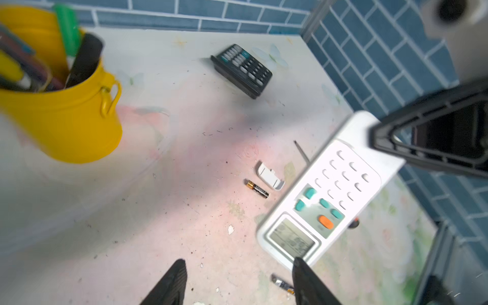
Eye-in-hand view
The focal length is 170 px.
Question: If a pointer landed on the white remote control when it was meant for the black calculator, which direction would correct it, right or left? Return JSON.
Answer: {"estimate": "left"}

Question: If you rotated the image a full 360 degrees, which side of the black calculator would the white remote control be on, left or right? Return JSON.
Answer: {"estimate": "right"}

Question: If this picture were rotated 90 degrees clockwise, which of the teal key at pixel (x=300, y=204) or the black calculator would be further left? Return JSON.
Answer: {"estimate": "the teal key"}

